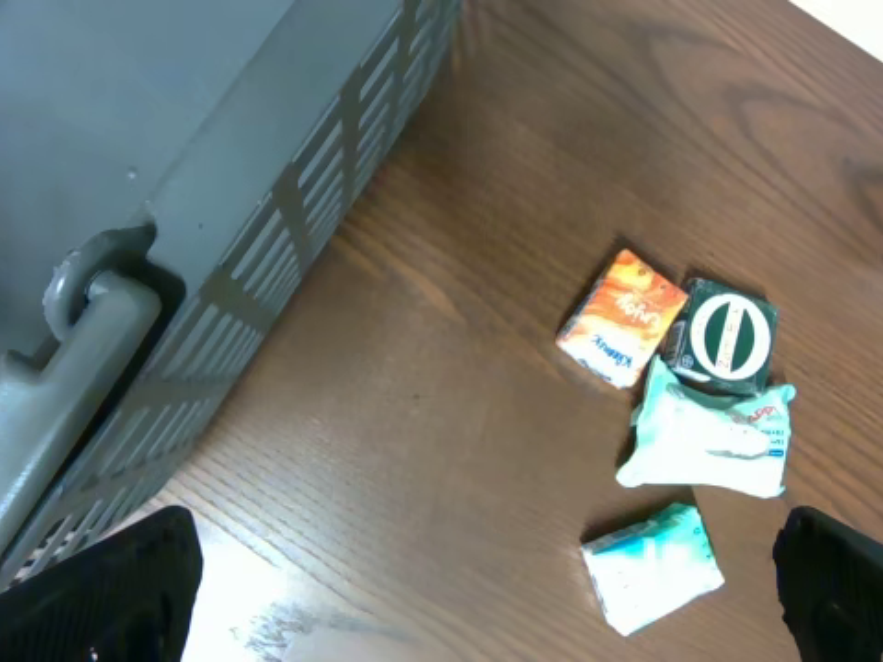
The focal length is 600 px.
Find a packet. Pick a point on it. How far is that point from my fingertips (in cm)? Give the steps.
Where the fingertips would meet: pixel (477, 543), depth ≈ 9.5 cm
Packet: pixel (712, 438), depth ≈ 36.5 cm
Ahead = object depth − fingertip depth = 36.5 − 9.5 = 27.0 cm
Right of the fingertips ≈ 14.1 cm
Down from the fingertips ≈ 3.1 cm
Straight-line distance = √(ahead² + right² + down²) = √(27.0² + 14.1² + 3.1²) = 30.6 cm
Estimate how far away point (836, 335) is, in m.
0.428
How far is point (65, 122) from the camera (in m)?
0.343
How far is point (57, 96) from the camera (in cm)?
34.4
